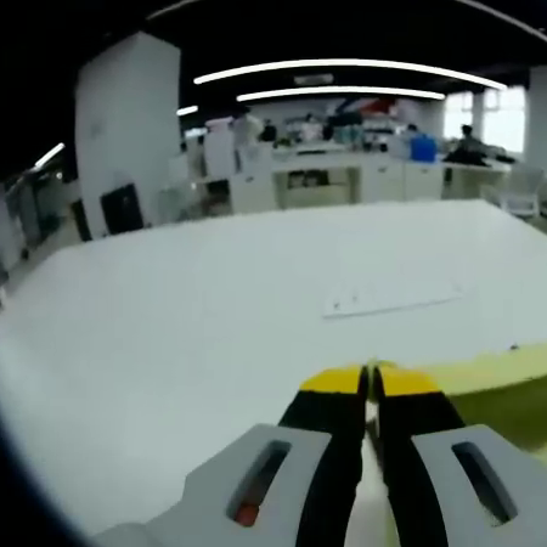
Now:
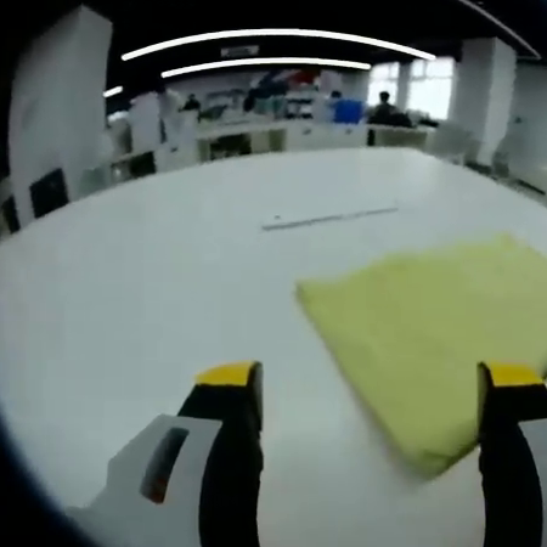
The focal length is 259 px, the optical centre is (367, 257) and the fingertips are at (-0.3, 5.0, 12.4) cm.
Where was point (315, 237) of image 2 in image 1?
[376, 328]
